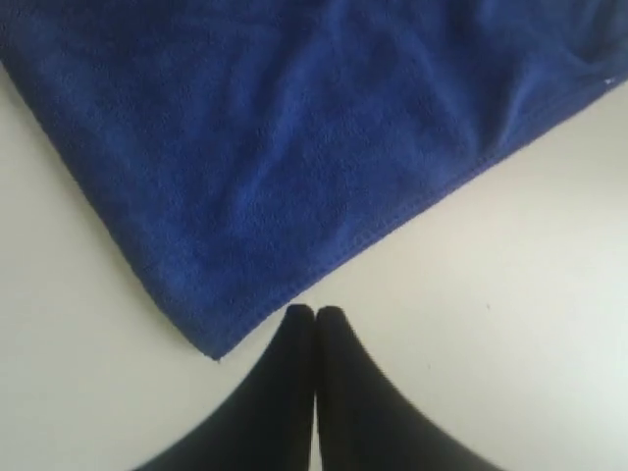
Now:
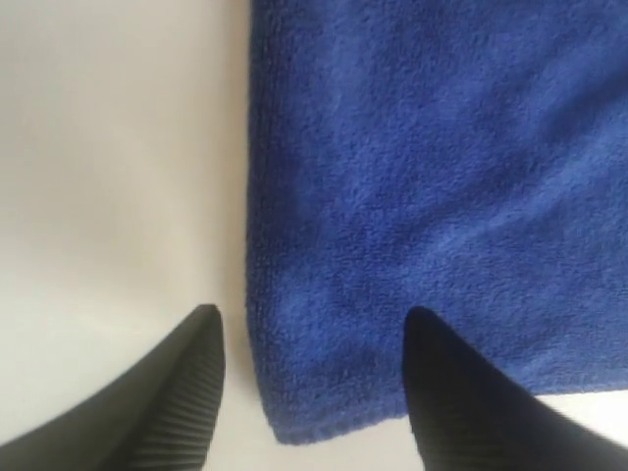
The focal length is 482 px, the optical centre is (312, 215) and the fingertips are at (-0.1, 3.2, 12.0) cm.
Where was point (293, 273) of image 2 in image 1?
[164, 264]
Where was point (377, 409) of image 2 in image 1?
[261, 309]
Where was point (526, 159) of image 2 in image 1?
[253, 131]
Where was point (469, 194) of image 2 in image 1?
[237, 166]
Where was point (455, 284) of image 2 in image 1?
[266, 218]
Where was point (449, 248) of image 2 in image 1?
[249, 201]
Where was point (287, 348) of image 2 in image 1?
[185, 305]
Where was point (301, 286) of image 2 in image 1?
[174, 268]
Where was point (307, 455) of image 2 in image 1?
[234, 358]
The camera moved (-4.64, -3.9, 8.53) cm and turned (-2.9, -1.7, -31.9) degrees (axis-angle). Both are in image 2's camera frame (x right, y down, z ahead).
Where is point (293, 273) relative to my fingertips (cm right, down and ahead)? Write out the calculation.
Match in image 1: (164, 264)
Lens distortion: small
Without the rotation = (164, 264) rotated by (2.9, 1.7, 31.9) degrees = (182, 159)
Parallax in y = 159 - 273 = -114 px
Pixels from centre = 159 - 215 = -56 px
Depth = (focal length * move down - pixels from centre * move ahead) / parallax = (482 * (-3.9) - (-56) * 8.53) / (-114) = (-1879.8 - (-477.68)) / (-114) = -1402.12 / (-114) = 12.3 cm
Right of the camera = (x - centre x) * depth / focal length = (293 - 312) * 12.3 / 482 = -0.5 cm
Down from the camera = (y - centre y) * depth / focal length = (273 - 215) * 12.3 / 482 = 1.5 cm
Offset = (right, down, depth) - fingertips = (-0.5, 1.5, 12.3) - (-0.1, 3.2, 12.0) = (-0.4, -1.7, 0.3) cm
Would closing now pinch that exact spot? maybe
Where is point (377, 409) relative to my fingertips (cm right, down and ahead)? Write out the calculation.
Match in image 1: (261, 309)
Lens distortion: small
Without the rotation = (261, 309) rotated by (2.9, 1.7, 31.9) degrees = (240, 248)
Parallax in y = 248 - 409 = -161 px
Pixels from centre = 248 - 215 = 33 px
Depth = (focal length * move down - pixels from centre * move ahead) / parallax = (482 * (-3.9) - 33 * 8.53) / (-161) = (-1879.8 - 281.49) / (-161) = -2161.29 / (-161) = 13.4 cm
Right of the camera = (x - centre x) * depth / focal length = (377 - 312) * 13.4 / 482 = 1.8 cm
Down from the camera = (y - centre y) * depth / focal length = (409 - 215) * 13.4 / 482 = 5.4 cm
Offset = (right, down, depth) - fingertips = (1.8, 5.4, 13.4) - (-0.1, 3.2, 12.0) = (1.9, 2.2, 1.4) cm
Would closing now pinch that exact spot? no
